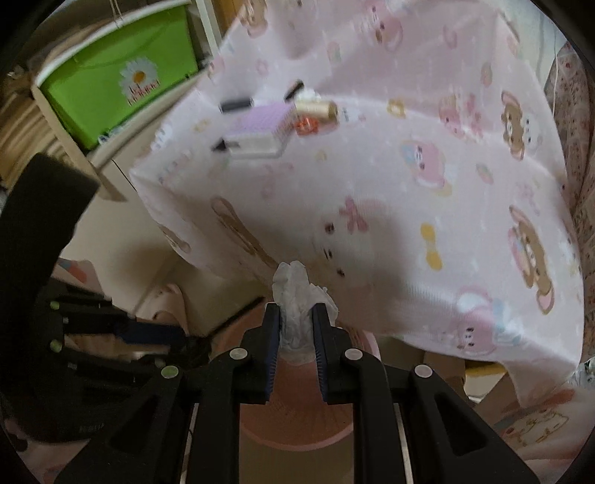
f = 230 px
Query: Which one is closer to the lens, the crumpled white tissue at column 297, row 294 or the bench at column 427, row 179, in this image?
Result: The crumpled white tissue is closer.
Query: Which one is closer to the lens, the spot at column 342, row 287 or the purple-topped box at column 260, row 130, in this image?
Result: The spot at column 342, row 287 is closer.
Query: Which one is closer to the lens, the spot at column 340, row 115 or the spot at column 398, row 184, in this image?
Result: The spot at column 398, row 184 is closer.
